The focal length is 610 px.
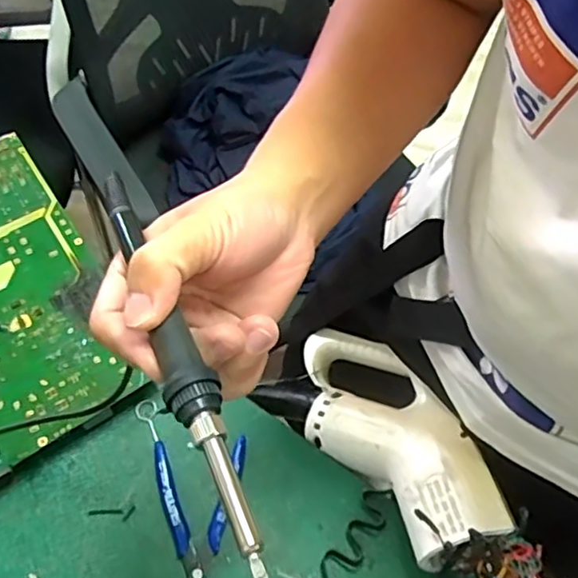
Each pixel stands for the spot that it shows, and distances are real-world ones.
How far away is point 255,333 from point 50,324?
0.371 meters

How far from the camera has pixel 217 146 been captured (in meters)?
1.067

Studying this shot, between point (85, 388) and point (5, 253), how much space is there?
172 millimetres

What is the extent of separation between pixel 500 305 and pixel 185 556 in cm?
33.5

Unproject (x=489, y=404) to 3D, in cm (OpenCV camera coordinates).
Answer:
(14.7, 8.2, 46.3)

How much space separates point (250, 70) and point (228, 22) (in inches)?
3.79

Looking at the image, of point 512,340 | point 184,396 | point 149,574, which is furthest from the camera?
point 149,574

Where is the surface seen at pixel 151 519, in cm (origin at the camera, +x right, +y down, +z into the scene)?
(-11.5, 19.0, 53.6)

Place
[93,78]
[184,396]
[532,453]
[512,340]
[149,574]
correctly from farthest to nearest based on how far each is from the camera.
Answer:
1. [93,78]
2. [149,574]
3. [532,453]
4. [512,340]
5. [184,396]

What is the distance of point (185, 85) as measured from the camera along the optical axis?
1.052m

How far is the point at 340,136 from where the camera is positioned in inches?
13.84

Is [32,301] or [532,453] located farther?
[32,301]

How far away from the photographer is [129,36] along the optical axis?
984mm

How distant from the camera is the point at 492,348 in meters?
0.381

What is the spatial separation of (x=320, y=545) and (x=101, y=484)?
7.65 inches

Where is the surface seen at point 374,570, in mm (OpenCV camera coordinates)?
(70, 227, 530)

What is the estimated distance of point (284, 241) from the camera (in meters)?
0.306

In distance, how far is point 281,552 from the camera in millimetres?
526

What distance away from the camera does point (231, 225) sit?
0.273 m

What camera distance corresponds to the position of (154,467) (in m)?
0.550

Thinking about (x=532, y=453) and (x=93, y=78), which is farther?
(x=93, y=78)

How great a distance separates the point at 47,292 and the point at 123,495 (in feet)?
0.653

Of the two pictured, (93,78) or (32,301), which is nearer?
(32,301)
